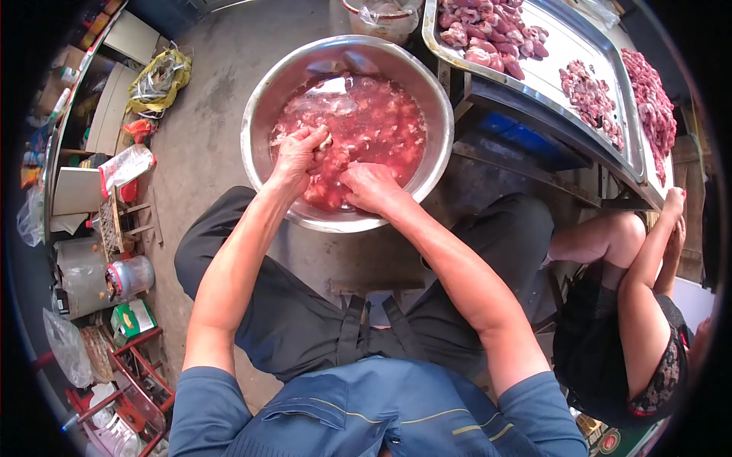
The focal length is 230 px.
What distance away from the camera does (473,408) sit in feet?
0.604

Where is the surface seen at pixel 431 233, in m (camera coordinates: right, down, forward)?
(0.088, -0.001, 0.302)

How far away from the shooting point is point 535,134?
0.522 metres

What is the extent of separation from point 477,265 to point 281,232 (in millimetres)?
629

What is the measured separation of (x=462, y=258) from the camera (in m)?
0.282

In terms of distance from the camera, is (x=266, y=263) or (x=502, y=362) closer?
(x=502, y=362)

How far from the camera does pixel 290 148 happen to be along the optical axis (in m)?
0.315

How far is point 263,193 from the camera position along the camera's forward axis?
0.301m

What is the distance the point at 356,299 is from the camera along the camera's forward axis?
493 millimetres

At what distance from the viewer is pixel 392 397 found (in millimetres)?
232

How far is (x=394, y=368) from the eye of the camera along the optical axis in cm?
27.3

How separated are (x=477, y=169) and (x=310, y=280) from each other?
2.170 feet

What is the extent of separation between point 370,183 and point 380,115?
0.174 metres

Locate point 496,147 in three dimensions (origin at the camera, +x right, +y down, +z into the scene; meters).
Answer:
(0.463, -0.304, 0.685)

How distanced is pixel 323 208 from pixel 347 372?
293 mm

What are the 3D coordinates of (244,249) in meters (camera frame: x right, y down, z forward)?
(-0.159, 0.019, 0.281)

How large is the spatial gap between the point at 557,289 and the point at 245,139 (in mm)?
1081

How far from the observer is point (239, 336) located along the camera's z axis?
335 mm

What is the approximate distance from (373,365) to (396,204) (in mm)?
228
